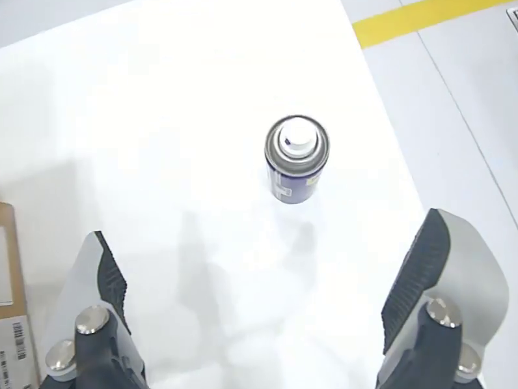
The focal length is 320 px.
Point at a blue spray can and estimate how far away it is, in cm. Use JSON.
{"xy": [296, 157], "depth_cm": 20.1}
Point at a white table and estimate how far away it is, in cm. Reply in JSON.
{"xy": [127, 115], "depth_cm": 31.7}
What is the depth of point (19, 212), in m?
0.305
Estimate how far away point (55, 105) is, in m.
0.323
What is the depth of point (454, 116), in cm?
92.6
